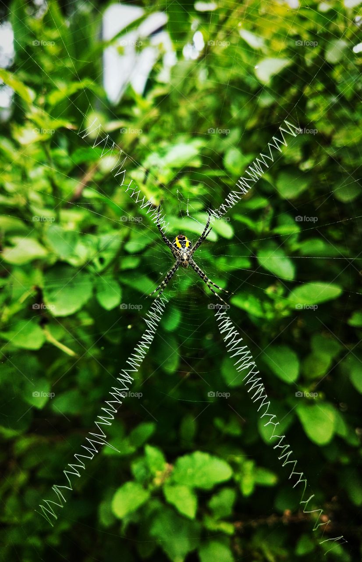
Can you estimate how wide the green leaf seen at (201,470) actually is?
2.3 cm wide.
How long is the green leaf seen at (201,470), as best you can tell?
Around 3.8 cm long.
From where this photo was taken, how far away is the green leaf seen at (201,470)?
It's about 26.0 cm away.
